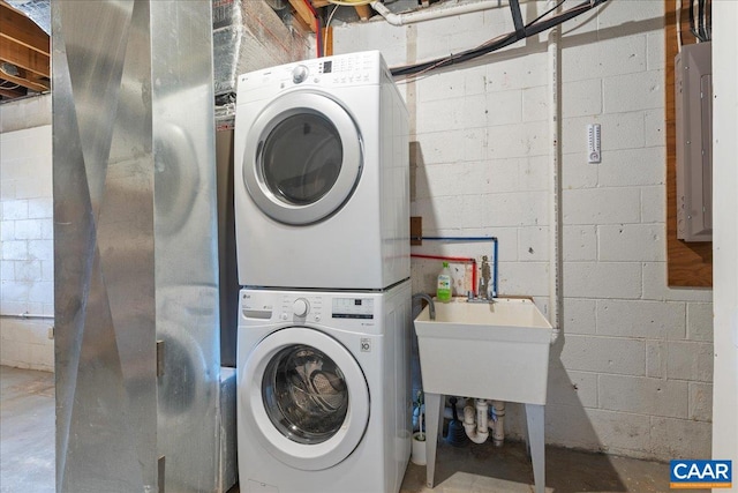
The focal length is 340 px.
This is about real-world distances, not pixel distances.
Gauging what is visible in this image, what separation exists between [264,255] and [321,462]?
33.2 inches

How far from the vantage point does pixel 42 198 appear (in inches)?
122

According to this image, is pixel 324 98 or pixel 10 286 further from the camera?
pixel 10 286

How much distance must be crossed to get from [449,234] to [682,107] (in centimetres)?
127

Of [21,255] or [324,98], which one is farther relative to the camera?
[21,255]

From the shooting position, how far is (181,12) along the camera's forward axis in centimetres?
128

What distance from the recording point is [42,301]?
3.14 metres

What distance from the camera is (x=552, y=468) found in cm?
169

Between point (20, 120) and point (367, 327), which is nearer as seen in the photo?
point (367, 327)

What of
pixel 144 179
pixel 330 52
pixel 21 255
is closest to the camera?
pixel 144 179

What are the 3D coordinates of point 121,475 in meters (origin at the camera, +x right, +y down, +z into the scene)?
(-0.88, 0.81, 1.20)

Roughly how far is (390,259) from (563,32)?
5.35 ft

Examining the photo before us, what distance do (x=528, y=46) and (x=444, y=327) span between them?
165cm

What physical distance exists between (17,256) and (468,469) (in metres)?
4.29

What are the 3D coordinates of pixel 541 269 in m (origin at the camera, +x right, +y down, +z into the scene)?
(0.97, 0.13, 1.88)

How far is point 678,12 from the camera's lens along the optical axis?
169cm

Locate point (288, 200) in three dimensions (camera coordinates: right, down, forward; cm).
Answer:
(-35, -20, 145)

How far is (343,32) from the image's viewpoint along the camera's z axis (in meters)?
2.22

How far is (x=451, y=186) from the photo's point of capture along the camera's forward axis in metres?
2.03

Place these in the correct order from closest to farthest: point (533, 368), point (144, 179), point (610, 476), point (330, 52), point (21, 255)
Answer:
1. point (144, 179)
2. point (533, 368)
3. point (610, 476)
4. point (330, 52)
5. point (21, 255)

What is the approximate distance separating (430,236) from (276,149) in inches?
41.2

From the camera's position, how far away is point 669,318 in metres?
1.73

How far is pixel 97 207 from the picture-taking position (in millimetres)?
1216
